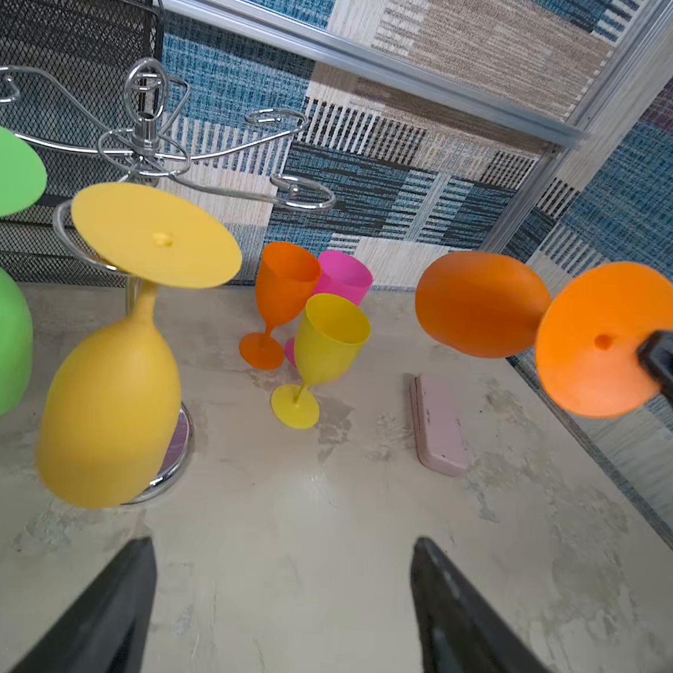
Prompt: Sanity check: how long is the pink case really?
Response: approximately 15.9 cm

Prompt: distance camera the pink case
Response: approximately 56.7 cm

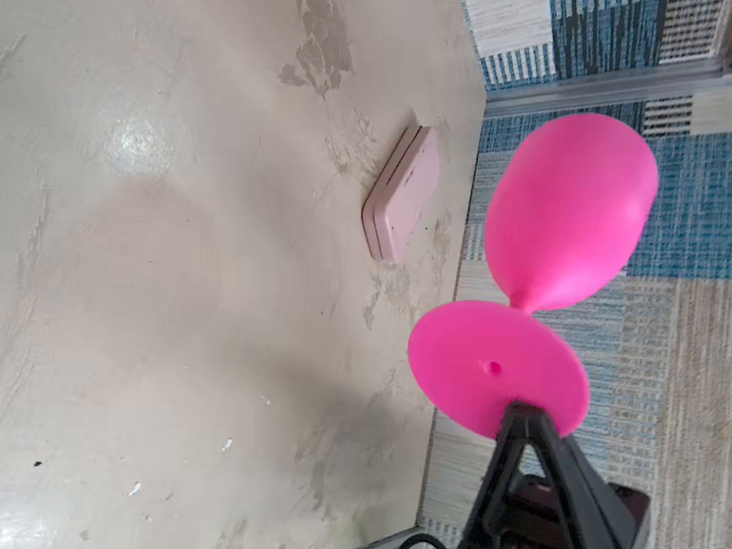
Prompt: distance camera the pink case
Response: approximately 50.2 cm

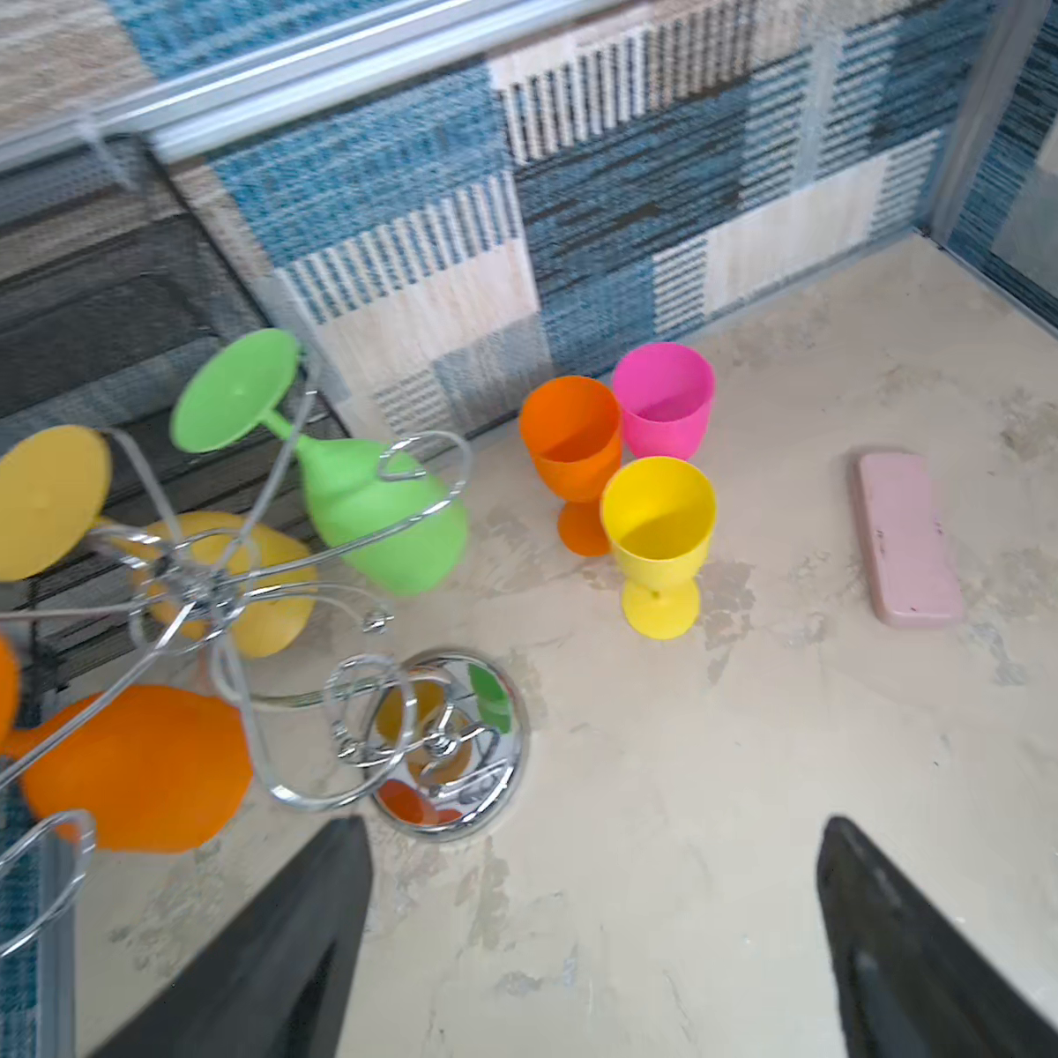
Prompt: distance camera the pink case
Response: approximately 53.0 cm

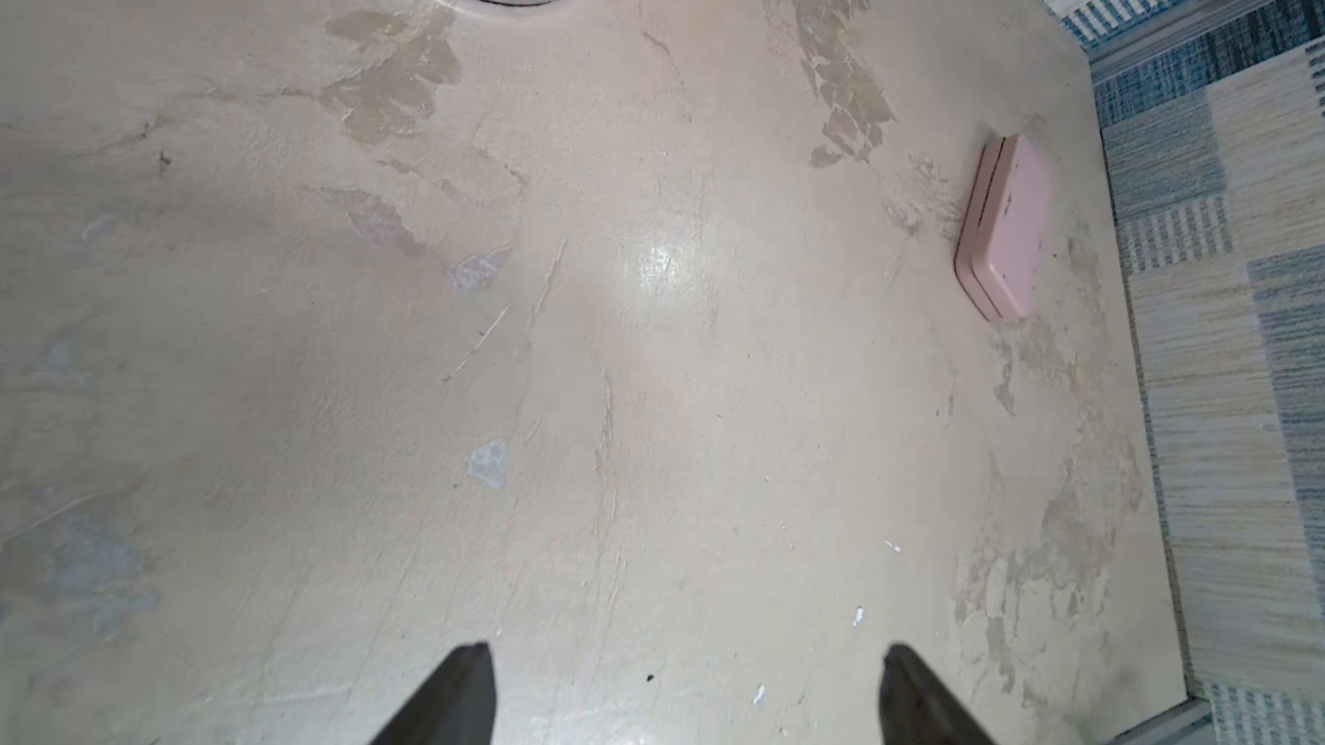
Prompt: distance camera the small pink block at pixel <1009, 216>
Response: approximately 47.0 cm

